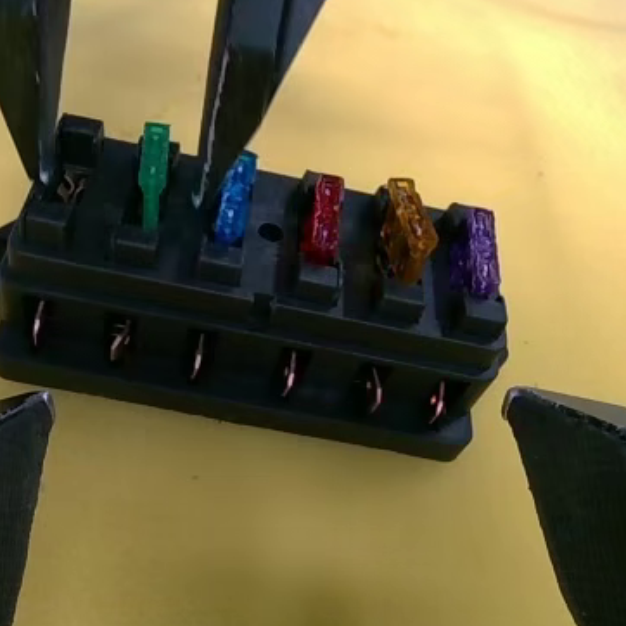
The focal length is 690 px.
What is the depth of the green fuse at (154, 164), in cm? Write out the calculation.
Actual size: about 1.9 cm
Edge pixels: (150, 231), (157, 124)
Size in pixels = sqrt((157 - 150)^2 + (231 - 124)^2) = 107 px
Distance from the camera = focal length * actual size / size in pixels = 690 * 1.9 / 107 = 12.3 cm
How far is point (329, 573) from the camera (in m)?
0.117
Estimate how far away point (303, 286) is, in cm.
11.5
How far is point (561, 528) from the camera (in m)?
0.087
